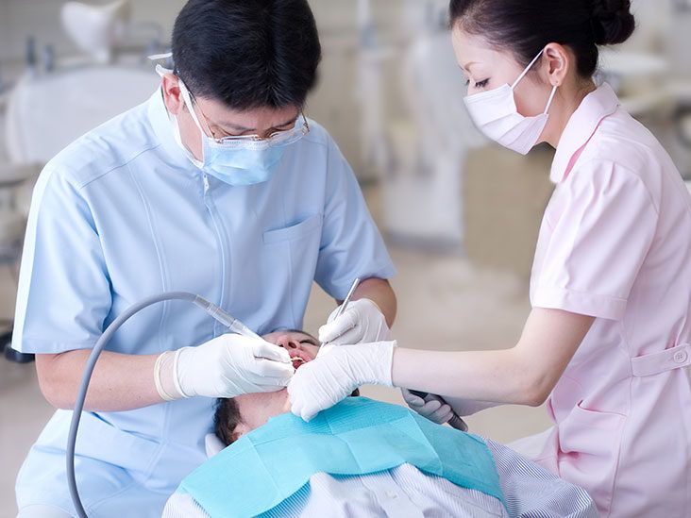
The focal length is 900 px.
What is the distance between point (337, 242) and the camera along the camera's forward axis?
1753mm

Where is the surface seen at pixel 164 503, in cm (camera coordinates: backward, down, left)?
(-152, 41, 31)

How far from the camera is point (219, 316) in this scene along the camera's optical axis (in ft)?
4.65

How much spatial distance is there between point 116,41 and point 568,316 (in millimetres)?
2319

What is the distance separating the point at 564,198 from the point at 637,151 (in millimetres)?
125

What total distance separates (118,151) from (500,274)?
9.30 feet

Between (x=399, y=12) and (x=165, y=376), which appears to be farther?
(x=399, y=12)

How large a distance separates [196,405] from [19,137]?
1906 millimetres

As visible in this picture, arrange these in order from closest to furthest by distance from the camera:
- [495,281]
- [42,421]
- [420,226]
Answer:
[42,421] < [495,281] < [420,226]

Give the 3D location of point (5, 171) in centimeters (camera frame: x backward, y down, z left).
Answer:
(-309, -30, 117)

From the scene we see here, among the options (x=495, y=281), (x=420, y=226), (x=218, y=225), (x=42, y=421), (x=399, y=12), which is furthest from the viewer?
(x=399, y=12)

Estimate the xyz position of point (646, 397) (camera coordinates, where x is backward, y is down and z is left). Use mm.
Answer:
(-1336, 206, -446)

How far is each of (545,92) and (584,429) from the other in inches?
20.4

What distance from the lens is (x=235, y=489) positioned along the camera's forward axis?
1282mm

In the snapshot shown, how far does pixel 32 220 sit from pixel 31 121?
1.76m

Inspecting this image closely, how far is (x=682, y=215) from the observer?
1312 mm

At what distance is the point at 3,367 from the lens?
3.33 metres

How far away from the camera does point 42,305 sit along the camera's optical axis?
143 cm

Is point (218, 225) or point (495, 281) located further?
point (495, 281)

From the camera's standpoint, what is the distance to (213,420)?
5.26ft

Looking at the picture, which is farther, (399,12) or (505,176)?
(399,12)

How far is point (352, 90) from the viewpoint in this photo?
5.76m

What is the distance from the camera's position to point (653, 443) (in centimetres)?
134
